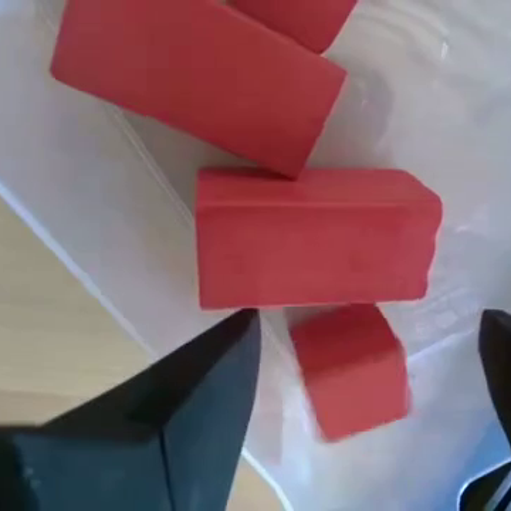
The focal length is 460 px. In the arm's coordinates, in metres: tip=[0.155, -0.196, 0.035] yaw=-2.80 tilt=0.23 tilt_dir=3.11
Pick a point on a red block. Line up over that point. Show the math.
Red block: pixel (320, 239)
Spot straight below the gripper: (356, 304)
Error right in the picture: about -0.010 m
Error up in the picture: about 0.019 m
Picture right, in the arm's axes = (cos(yaw), sin(yaw)) = (cos(-2.80), sin(-2.80)) = (-0.942, -0.335)
Picture up, in the arm's axes = (-sin(yaw), cos(yaw)) = (0.335, -0.942)
Move = error right * picture right + error up * picture up = -0.010 * (-0.942, -0.335) + 0.019 * (0.335, -0.942) = (0.016, -0.015) m
New position = tip + move = (0.155, -0.196) + (0.016, -0.015) = (0.171, -0.211) m
Distance to move = sqrt(0.016^2 + (-0.015)^2) = 0.022 m
Lined up before moving (within 0.02 m)? 0.022 >= 0.02, so no
